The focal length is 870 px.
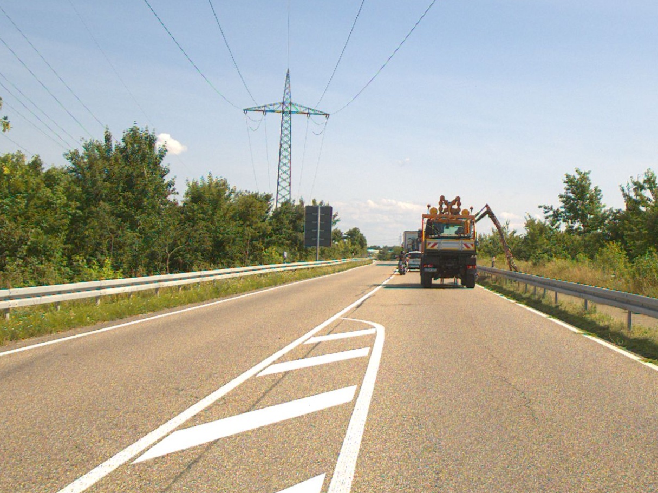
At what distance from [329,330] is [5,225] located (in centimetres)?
1736

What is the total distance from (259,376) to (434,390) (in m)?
2.21

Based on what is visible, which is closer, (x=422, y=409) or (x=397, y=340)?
(x=422, y=409)

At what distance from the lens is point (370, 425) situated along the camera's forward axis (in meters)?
7.69

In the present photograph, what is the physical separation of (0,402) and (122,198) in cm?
3616

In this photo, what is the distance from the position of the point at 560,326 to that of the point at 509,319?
1781mm

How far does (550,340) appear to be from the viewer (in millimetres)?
14816

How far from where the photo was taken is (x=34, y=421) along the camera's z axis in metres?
7.84

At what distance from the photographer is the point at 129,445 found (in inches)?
269

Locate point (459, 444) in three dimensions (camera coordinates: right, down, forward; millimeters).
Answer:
(1050, 1513, 6979)

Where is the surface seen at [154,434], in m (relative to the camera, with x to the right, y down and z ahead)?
(-1.42, 1.46, 7.26)

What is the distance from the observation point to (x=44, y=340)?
14.5 metres

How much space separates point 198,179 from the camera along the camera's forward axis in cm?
5669

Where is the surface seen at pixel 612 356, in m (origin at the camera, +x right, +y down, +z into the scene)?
(4.17, 1.54, 12.63)

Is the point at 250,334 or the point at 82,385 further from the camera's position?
the point at 250,334

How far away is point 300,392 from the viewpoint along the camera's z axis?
9.42 m

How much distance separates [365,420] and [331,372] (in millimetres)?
3034

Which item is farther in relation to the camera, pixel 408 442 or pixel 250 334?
pixel 250 334

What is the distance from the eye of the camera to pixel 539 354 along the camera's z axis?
1283 cm

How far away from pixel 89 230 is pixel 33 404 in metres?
41.5

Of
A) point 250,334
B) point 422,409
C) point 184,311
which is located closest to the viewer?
point 422,409

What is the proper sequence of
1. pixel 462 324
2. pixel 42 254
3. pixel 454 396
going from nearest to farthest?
pixel 454 396
pixel 462 324
pixel 42 254

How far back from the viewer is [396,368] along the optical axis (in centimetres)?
1121
